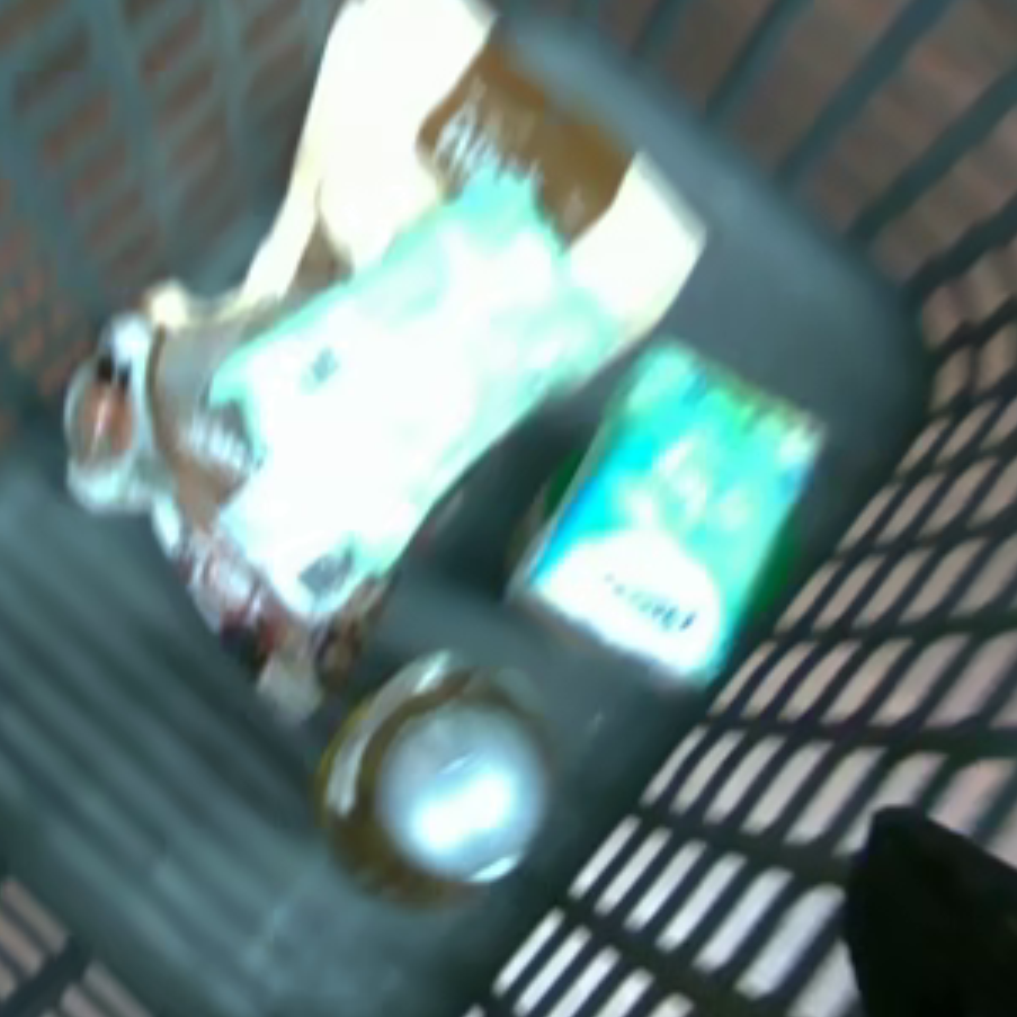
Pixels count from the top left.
From the image, the width of the grey cap is estimated at 3.1 cm.
